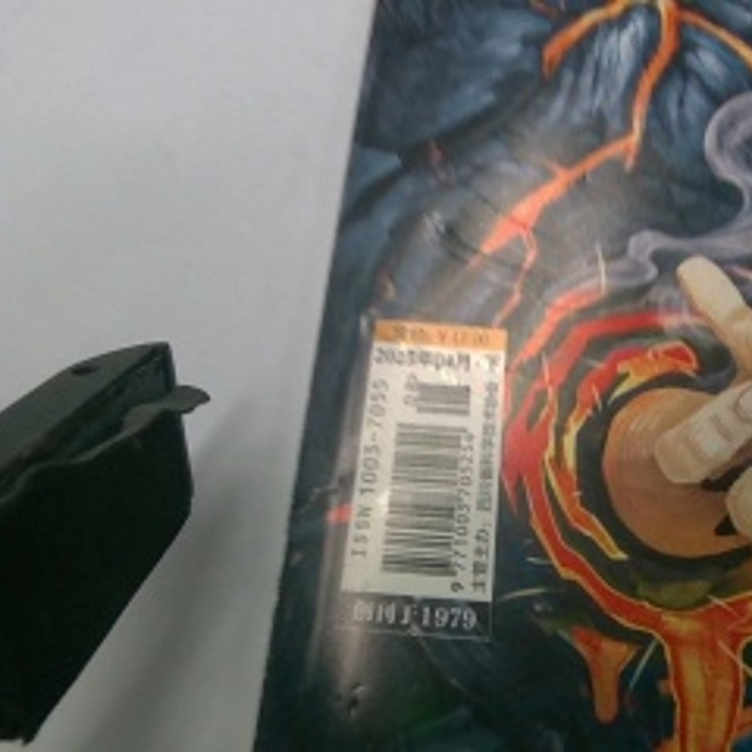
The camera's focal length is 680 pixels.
The barcode label is the target. Which way does the magazine have to move in the image to reach it, right or left? left
is a 2 inches opening between the fingers wide enough for the barcode label? yes
